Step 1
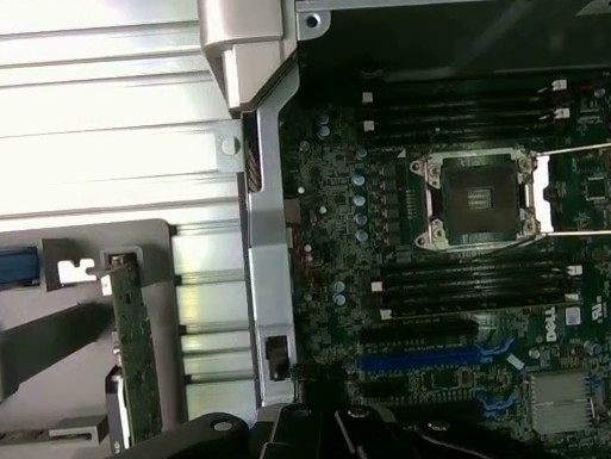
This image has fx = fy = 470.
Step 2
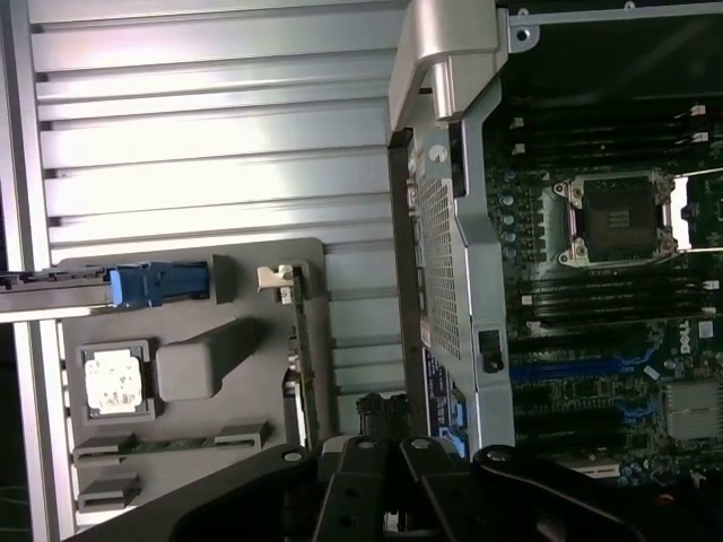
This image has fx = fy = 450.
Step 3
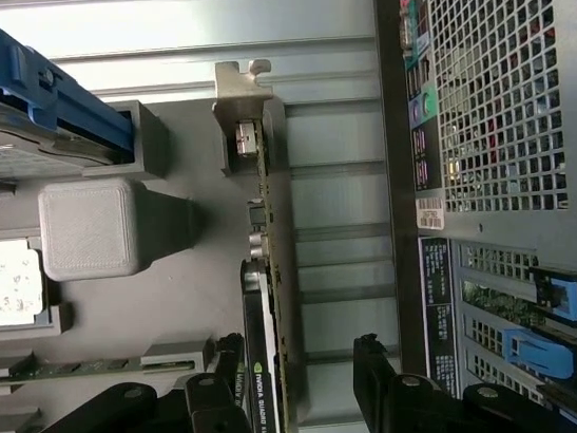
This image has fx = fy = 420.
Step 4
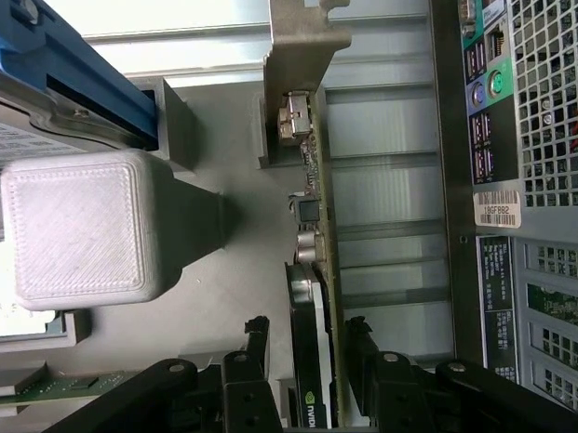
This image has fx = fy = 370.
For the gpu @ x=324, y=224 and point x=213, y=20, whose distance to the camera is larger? point x=213, y=20
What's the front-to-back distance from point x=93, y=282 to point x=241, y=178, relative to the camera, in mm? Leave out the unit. 143
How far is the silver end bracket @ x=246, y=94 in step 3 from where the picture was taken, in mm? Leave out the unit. 139
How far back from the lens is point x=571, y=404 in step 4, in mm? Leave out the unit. 165
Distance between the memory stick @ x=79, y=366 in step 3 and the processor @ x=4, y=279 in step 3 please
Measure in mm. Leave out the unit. 68
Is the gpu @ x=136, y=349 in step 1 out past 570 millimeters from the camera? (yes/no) no
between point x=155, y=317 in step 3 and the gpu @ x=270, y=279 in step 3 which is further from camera point x=155, y=317 in step 3
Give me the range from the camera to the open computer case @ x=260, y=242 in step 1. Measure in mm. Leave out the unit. 204
